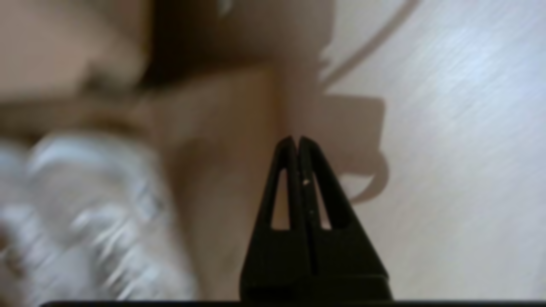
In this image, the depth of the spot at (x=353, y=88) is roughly 170 mm.
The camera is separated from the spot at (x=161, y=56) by 193 mm.
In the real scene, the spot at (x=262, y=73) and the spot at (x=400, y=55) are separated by 85 mm, point to point.
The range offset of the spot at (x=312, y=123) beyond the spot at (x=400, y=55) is 33 mm.
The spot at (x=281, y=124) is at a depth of 190 mm.
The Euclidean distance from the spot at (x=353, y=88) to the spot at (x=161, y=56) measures 134 mm.
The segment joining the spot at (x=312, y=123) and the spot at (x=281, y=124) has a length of 21 mm.
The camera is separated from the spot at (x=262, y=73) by 184 mm.
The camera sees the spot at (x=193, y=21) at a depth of 180 mm.
